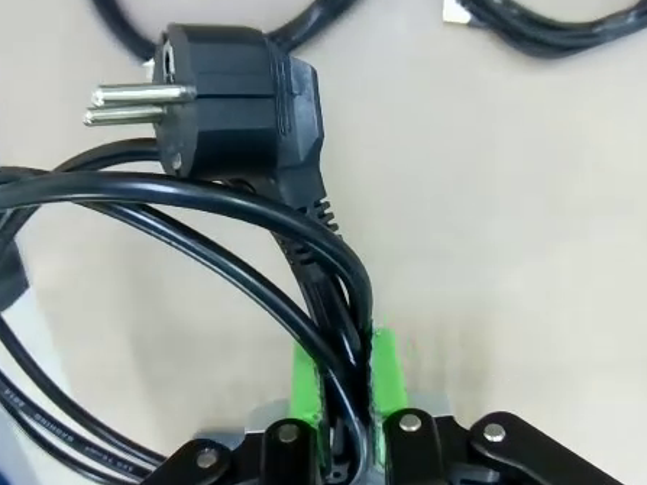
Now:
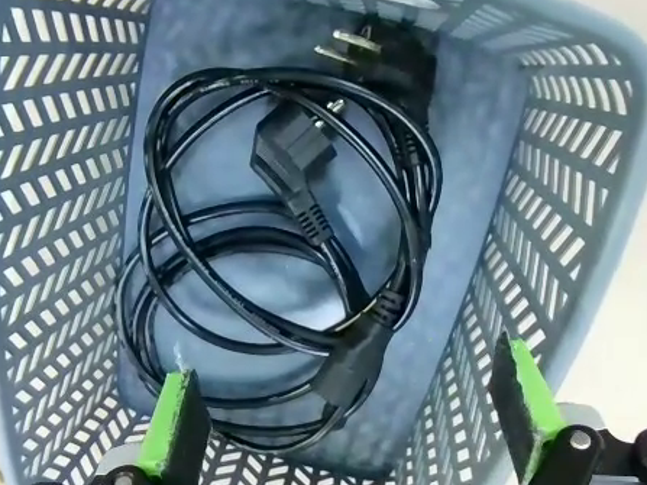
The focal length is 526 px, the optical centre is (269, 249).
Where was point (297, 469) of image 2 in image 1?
out of view
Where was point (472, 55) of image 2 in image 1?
hidden
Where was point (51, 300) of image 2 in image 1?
out of view
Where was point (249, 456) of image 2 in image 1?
out of view
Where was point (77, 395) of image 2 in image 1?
out of view
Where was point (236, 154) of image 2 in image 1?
out of view
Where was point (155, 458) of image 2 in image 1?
on the gripper
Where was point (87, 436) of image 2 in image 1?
out of view
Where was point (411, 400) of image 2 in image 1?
out of view
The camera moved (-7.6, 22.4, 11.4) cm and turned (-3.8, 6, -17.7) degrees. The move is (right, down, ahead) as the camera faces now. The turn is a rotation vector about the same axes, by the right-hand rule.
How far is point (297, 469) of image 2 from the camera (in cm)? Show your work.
Same point in image 1: out of view, so can't triangulate
Depth ≈ 33.9 cm
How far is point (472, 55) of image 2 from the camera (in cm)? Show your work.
Same point in image 1: hidden, so can't triangulate
Depth ≈ 22.9 cm
